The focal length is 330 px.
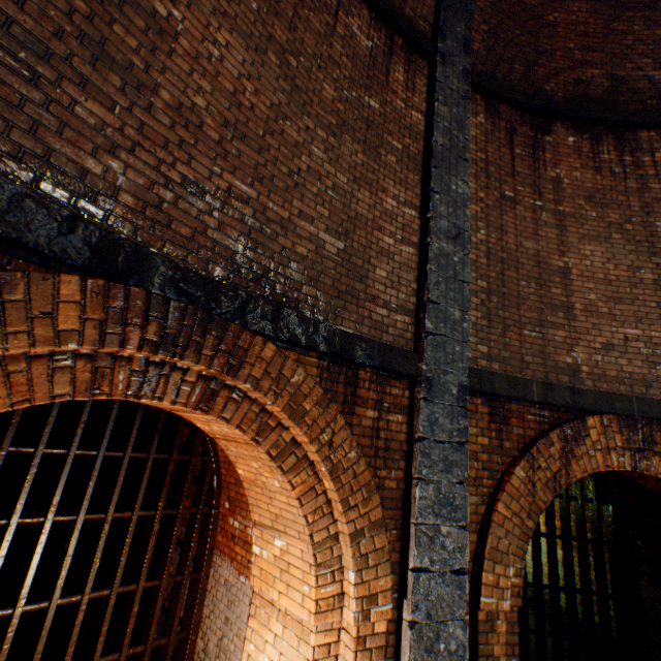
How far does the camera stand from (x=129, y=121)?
87.4 inches

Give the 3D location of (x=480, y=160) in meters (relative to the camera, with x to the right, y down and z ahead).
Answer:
(2.32, -2.63, 5.11)

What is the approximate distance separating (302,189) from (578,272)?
4306 mm

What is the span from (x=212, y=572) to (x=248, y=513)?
1.18m

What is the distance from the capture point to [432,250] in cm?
400

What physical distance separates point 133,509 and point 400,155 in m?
5.83

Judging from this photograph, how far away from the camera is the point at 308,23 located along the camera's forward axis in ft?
12.3

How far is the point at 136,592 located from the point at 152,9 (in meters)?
6.07

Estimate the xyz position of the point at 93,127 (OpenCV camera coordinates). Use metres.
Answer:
(-1.47, -1.25, 2.04)

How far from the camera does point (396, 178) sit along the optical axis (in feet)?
14.0

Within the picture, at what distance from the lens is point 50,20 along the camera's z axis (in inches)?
74.8

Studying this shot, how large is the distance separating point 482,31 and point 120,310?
7.56 meters

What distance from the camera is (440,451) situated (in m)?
3.41

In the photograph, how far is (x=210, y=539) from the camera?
4883mm

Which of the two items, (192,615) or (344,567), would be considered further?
(192,615)

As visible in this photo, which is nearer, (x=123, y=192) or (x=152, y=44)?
(x=123, y=192)

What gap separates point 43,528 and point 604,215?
8.66 metres

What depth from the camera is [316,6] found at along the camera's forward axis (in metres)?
3.89

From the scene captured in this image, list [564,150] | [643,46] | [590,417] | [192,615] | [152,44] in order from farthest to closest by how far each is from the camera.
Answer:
[643,46], [564,150], [192,615], [590,417], [152,44]

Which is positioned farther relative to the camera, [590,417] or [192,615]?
[192,615]

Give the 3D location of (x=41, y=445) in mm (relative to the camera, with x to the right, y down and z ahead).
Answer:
(-3240, 1292, 3709)

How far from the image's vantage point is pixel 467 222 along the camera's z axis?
4.39m

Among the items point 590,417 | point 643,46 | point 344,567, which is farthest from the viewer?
point 643,46
